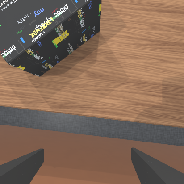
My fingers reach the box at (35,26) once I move 5 centimeters left, 12 centimeters up and 1 centimeter forward.
